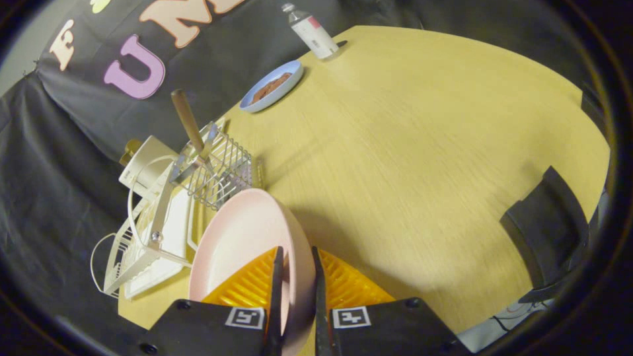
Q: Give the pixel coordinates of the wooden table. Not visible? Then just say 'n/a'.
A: column 415, row 140
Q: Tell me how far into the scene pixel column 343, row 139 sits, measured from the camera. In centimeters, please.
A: About 24.1 cm
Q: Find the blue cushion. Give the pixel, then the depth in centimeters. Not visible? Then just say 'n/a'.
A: n/a
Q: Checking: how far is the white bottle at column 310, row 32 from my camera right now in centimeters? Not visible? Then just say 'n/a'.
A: About 35.8 cm
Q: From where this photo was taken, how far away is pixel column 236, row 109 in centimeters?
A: About 58.3 cm
